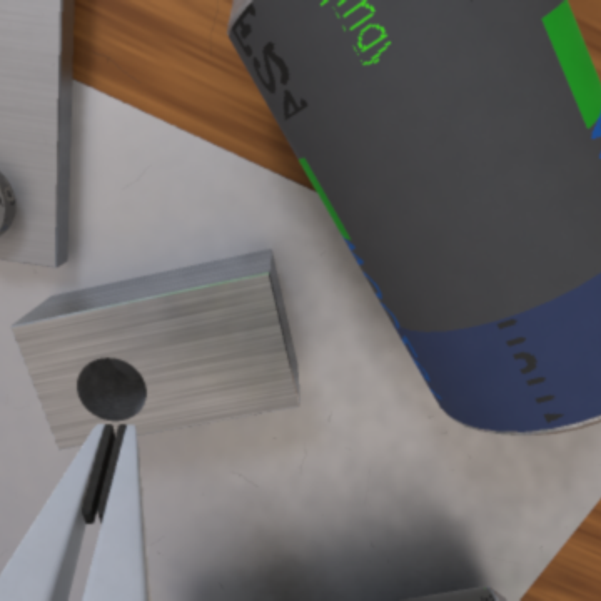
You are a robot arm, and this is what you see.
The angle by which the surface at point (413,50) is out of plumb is 81 degrees.
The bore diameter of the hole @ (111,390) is 0.021 m.
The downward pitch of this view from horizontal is 72 degrees.
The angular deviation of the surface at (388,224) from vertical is 45 degrees.
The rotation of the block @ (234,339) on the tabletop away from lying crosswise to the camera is 11 degrees.
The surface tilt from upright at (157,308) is 90 degrees.
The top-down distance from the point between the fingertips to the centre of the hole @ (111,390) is 0.022 m.
